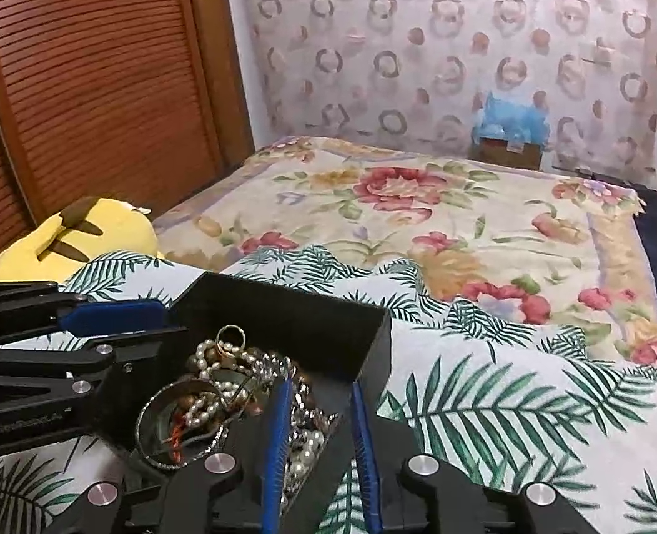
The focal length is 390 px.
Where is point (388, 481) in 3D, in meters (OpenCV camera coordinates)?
(0.013, 0.047, 0.074)

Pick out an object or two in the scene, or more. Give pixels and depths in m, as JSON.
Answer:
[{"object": "bed", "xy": [448, 212], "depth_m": 0.969}]

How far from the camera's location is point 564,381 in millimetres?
200

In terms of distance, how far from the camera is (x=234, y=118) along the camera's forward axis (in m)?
1.487

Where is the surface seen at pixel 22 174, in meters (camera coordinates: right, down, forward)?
(-0.707, -0.232, 0.668)

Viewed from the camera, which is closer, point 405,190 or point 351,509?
point 351,509

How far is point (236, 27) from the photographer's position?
1891 mm

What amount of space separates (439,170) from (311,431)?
1115mm

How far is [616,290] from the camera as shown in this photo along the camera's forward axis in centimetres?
64.9

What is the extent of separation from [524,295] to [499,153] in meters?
1.140

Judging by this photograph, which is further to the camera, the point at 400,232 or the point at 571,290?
the point at 400,232

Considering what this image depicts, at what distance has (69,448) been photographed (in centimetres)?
20.1

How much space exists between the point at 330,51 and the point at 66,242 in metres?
1.737

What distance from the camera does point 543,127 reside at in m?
1.555

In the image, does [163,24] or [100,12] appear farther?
[163,24]

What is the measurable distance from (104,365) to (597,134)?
6.777 ft

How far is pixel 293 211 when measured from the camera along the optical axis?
1036mm

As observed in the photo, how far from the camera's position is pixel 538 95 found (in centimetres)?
155.1
